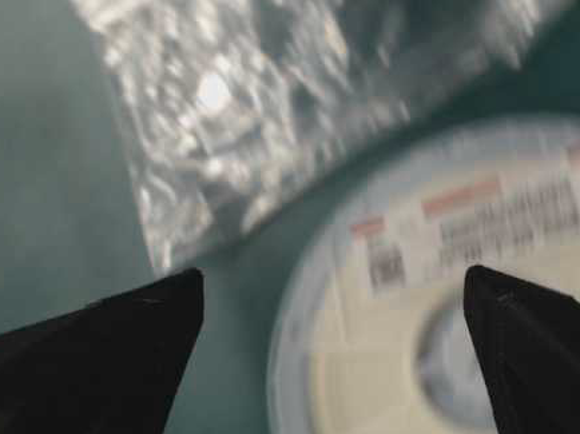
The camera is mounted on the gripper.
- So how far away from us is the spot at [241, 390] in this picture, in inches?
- Around 13.5 in.
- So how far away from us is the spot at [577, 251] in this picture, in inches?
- Around 11.6 in.
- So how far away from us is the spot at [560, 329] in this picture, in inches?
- Around 4.2 in.
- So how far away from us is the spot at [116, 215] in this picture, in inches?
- Around 16.2 in.
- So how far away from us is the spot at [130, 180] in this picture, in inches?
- Around 16.4 in.
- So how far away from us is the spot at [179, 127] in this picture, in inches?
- Around 16.2 in.
